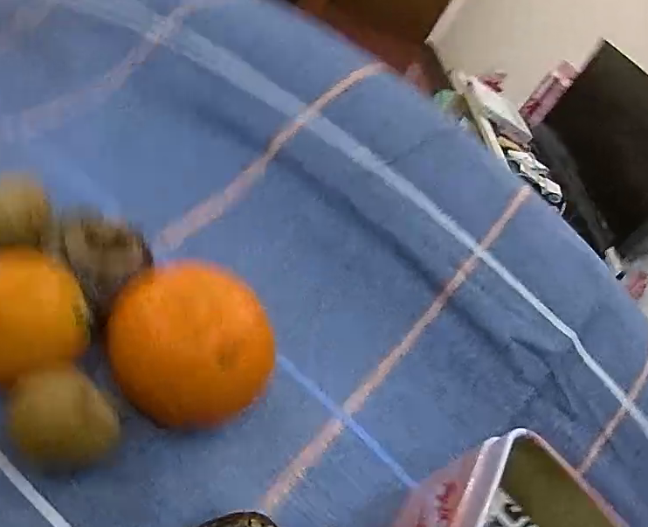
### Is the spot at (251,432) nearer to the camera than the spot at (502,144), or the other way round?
spot at (251,432)

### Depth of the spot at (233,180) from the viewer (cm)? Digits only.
21.7

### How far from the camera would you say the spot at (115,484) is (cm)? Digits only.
12.3

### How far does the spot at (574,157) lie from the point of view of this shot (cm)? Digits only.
164.4

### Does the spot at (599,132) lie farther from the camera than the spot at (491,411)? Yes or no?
Yes

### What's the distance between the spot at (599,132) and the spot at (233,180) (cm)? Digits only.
168.6

